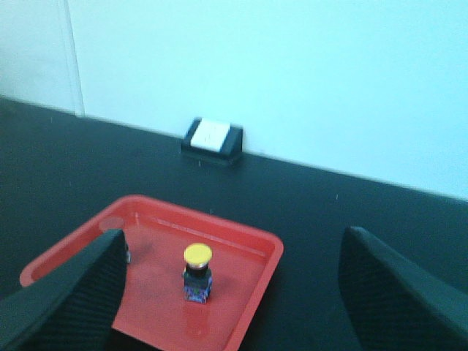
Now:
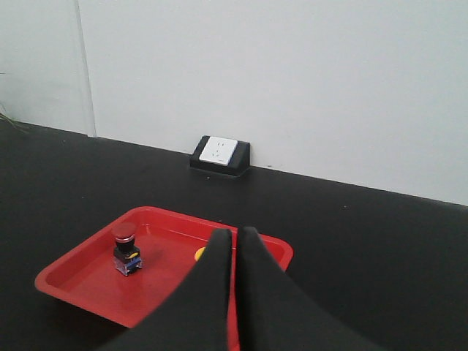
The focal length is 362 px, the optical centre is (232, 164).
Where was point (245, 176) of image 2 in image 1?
[237, 162]
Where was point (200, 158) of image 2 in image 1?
[192, 142]
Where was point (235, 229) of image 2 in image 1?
[227, 221]
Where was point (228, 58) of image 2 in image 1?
[222, 39]
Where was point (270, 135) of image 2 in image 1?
[263, 121]
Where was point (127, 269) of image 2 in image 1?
hidden
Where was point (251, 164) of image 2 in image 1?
[244, 148]
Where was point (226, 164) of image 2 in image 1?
[218, 149]
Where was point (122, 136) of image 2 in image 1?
[111, 116]
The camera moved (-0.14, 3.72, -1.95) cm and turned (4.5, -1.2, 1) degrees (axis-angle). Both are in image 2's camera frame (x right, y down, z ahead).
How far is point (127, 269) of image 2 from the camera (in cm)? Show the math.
Same point in image 1: hidden, so can't triangulate
Depth ≈ 57.2 cm
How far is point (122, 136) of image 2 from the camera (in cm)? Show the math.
Same point in image 1: (111, 116)
Lens distortion: small
With the camera's turn undone = (111, 116) rotated by (-4.5, 1.2, -1) degrees = (120, 147)
Disparity in y = 147 - 136 = 11 px
Pixels from centre = 147 - 164 = -17 px
Depth = (focal length · move down - pixels from centre · move ahead) / disparity = (362 · 3.72 - (-17) · (-1.95)) / 11 = (1346.64 - 33.15) / 11 = 1313.49 / 11 = 119.4 cm
